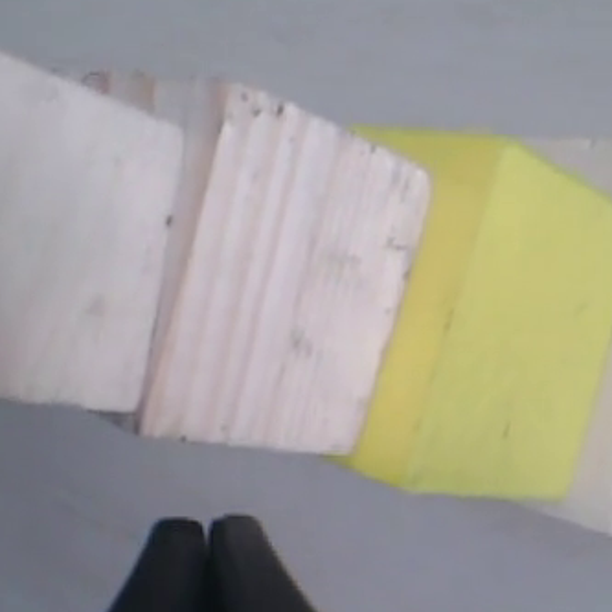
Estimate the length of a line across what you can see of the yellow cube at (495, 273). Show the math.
True span ≈ 6.5 cm
Opposite edges: (482, 494), (504, 139)
Apparent span = √((504 - 482)² + (494 - 139)²) = 356 px
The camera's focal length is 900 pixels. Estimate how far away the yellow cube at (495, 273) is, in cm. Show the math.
Depth = focal length × true span / apparent span = 900 × 6.5 / 356 = 16.4 cm
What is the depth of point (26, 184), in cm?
10.7
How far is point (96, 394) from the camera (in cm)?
11.8
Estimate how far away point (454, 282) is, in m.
0.150
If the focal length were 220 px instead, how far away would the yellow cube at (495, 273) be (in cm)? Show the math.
Depth = focal length × true span / apparent span = 220 × 6.5 / 356 = 4.0 cm
